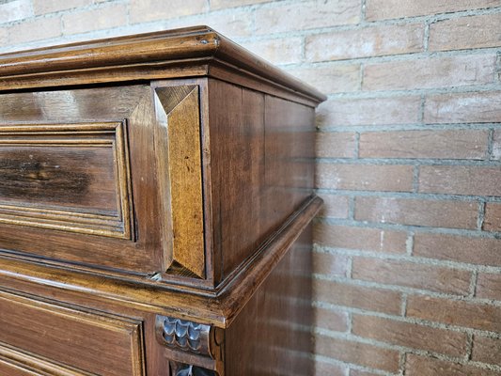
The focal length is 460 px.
length (the decorative wood molding located at (181, 178))	16.1cm.
camera range to the dark carved trim piece located at (184, 335)	41.1cm.
Euclidean distance the dark carved trim piece located at (184, 335) to the decorative wood molding located at (181, 178)	13.9cm.
